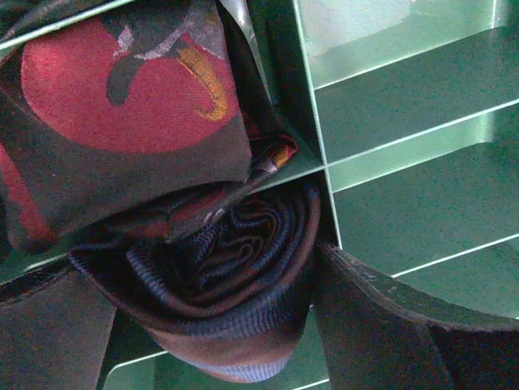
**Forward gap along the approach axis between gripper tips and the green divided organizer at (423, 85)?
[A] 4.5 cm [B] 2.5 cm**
[A] 4.5 cm

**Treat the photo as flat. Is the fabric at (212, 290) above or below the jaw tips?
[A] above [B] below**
[B] below

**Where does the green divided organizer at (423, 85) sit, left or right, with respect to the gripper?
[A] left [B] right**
[B] right

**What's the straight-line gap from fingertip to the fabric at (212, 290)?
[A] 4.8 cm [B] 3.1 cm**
[A] 4.8 cm

